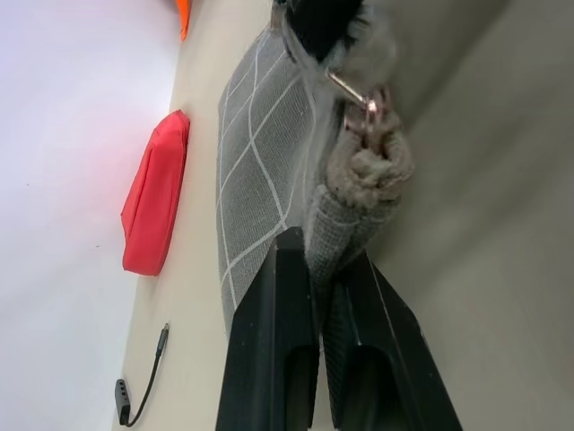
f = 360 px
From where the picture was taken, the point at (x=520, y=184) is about 0.087 meters away.
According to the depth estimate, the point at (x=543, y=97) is 0.089 meters from the camera.
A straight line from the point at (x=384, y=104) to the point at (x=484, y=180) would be 0.044 meters long.
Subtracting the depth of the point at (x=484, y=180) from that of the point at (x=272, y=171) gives 0.040 meters.
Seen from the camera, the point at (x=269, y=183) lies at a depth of 0.132 meters.
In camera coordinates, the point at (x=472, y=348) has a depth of 0.086 meters.
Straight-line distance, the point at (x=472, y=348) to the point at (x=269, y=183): 0.082 meters.
